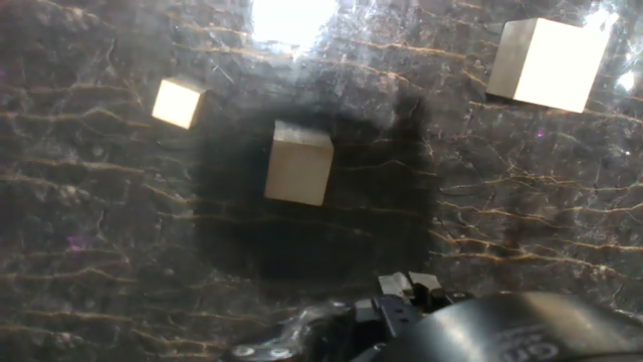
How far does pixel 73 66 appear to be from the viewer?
15.77 inches

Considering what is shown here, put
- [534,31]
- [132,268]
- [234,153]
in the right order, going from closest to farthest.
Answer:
[534,31] < [234,153] < [132,268]

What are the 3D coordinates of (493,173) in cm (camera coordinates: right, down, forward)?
(14.9, -1.0, 41.1)

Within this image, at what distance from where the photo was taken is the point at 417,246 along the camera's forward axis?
43.2 centimetres

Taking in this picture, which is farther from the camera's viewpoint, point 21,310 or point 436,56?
point 21,310

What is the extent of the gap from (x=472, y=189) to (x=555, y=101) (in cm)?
10.7

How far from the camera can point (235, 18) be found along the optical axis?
15.23 inches

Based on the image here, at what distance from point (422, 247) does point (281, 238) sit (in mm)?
134

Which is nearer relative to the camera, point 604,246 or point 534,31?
point 534,31

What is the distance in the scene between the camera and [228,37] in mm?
391

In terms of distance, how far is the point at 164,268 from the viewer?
447 mm

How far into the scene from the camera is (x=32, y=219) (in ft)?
1.436

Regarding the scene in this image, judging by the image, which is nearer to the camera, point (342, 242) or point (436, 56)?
point (436, 56)

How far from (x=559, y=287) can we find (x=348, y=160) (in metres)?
0.238

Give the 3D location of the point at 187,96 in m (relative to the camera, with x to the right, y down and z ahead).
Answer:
(-0.122, -0.076, 0.396)

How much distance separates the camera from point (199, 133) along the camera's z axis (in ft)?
1.349

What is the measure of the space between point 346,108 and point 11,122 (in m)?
0.304

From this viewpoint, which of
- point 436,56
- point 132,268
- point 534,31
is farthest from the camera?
point 132,268

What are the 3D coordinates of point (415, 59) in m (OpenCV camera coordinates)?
(0.075, -0.106, 0.390)

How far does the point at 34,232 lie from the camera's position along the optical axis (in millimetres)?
441

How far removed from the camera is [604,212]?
41.8 cm

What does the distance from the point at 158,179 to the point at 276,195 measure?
5.06 inches

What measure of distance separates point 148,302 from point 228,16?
0.286m
